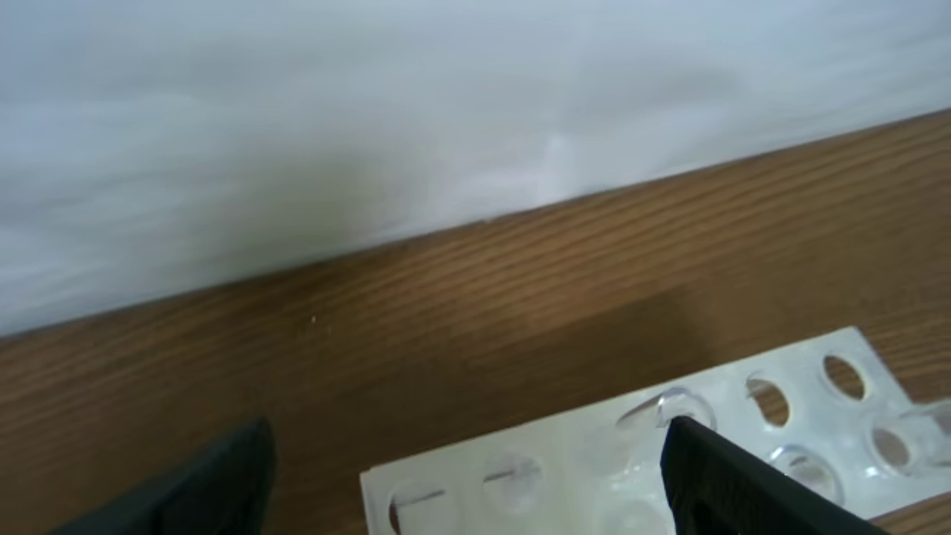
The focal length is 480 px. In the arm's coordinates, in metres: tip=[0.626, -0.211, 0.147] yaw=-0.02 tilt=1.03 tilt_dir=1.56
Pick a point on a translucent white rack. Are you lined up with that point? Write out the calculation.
Translucent white rack: at (556, 476)
Going straight down, the gripper lands at: (467, 489)
Offset right in the image ≈ 0.027 m
Offset up in the image ≈ 0.005 m
Image right, in the arm's axes = (cos(yaw), sin(yaw)) = (cos(-0.02), sin(-0.02)) = (1.000, -0.020)
Image up, in the arm's axes = (-sin(yaw), cos(yaw)) = (0.020, 1.000)
Move = offset right * image right + offset up * image up = 0.027 * (1.000, -0.020) + 0.005 * (0.020, 1.000) = (0.027, 0.004) m
New position = tip + move = (0.626, -0.211) + (0.027, 0.004) = (0.653, -0.207) m
Distance to move = sqrt(0.027^2 + 0.004^2) = 0.027 m
Lined up (within 0.02 m)? 0.027 >= 0.02, so no
